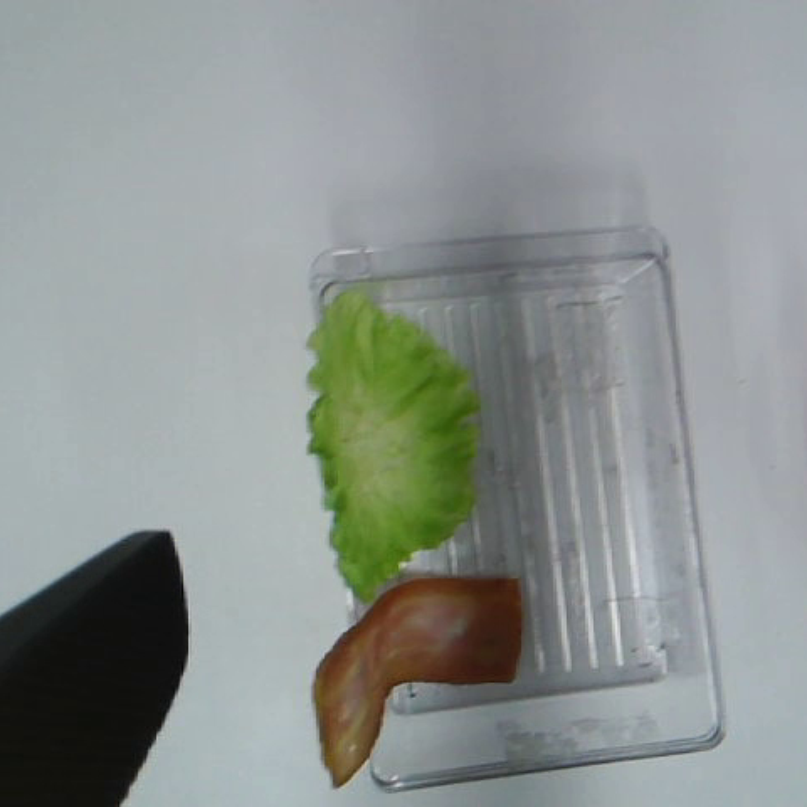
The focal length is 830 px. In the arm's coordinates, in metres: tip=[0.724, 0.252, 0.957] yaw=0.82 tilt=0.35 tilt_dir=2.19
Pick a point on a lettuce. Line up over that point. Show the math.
Lettuce: pixel (394, 432)
Spot straight below the gripper: (455, 431)
Error right in the picture ≈ -0.025 m
Error up in the picture ≈ 0.000 m
Picture right, in the arm's axes = (cos(yaw), sin(yaw)) = (cos(0.82), sin(0.82)) = (0.682, 0.731)
Picture up, in the arm's axes = (-sin(yaw), cos(yaw)) = (-0.731, 0.682)
Move = error right * picture right + error up * picture up = -0.025 * (0.682, 0.731) + 0.000 * (-0.731, 0.682) = (-0.017, -0.018) m
Target = tip + move = (0.724, 0.252) + (-0.017, -0.018) = (0.707, 0.234) m
Length of the move = sqrt((-0.017)^2 + (-0.018)^2) = 0.025 m
Already lined up (within 0.02 m)? 0.025 >= 0.02, so no
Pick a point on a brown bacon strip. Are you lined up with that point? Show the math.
Brown bacon strip: pixel (437, 629)
Spot straight below the gripper: (455, 431)
Error right in the picture ≈ -0.006 m
Error up in the picture ≈ -0.081 m
Picture right, in the arm's axes = (cos(yaw), sin(yaw)) = (cos(0.82), sin(0.82)) = (0.682, 0.731)
Picture up, in the arm's axes = (-sin(yaw), cos(yaw)) = (-0.731, 0.682)
Move = error right * picture right + error up * picture up = -0.006 * (0.682, 0.731) + (-0.081) * (-0.731, 0.682) = (0.055, -0.060) m
Target = tip + move = (0.724, 0.252) + (0.055, -0.060) = (0.779, 0.192) m
Length of the move = sqrt(0.055^2 + (-0.060)^2) = 0.081 m
Lined up (within 0.02 m)? 0.081 >= 0.02, so no
